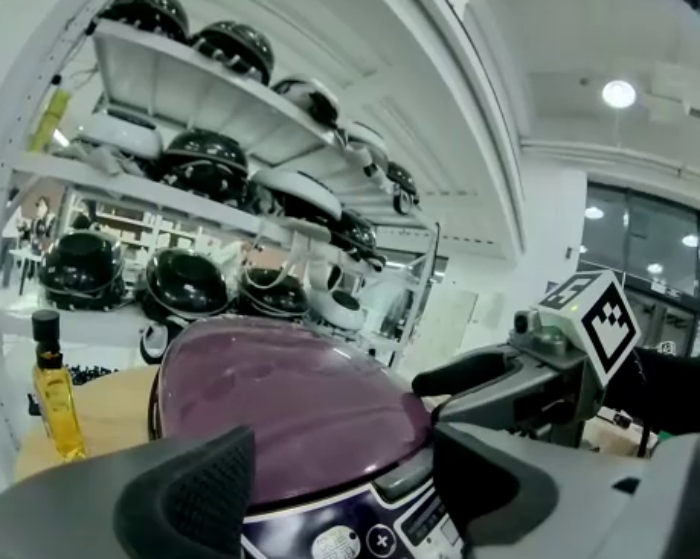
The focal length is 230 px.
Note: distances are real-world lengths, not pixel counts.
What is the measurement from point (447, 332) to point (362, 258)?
3.662 m

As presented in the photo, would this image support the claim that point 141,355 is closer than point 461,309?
Yes

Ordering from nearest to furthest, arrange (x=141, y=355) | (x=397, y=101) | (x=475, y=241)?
(x=141, y=355), (x=397, y=101), (x=475, y=241)

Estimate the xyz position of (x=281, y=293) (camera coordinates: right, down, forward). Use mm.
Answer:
(-286, 54, 939)

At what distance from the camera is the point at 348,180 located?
4.068 ft

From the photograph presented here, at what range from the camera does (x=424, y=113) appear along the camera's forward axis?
1.716 m

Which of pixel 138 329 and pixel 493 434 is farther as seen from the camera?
pixel 138 329

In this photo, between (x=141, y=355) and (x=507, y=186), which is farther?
(x=507, y=186)

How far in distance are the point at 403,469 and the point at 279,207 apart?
83.0 centimetres

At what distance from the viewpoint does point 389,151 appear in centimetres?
252.4

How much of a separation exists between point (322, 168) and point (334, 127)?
0.347m

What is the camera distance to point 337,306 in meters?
1.161

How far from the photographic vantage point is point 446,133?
159.2 centimetres

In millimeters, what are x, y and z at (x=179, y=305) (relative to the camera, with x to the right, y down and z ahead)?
(-561, 71, 652)

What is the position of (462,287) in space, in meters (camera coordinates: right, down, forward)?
(2.239, 0.112, 4.361)

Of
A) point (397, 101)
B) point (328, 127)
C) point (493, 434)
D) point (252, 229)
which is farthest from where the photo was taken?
point (397, 101)

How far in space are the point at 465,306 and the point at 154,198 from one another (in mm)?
4454

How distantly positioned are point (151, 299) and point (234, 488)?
85.9 centimetres

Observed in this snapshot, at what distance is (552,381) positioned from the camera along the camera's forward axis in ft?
0.394

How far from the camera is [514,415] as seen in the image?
0.116 meters

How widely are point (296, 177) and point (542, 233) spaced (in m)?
4.698

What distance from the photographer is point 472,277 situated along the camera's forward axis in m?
4.312

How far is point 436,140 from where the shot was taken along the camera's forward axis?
2.070 m
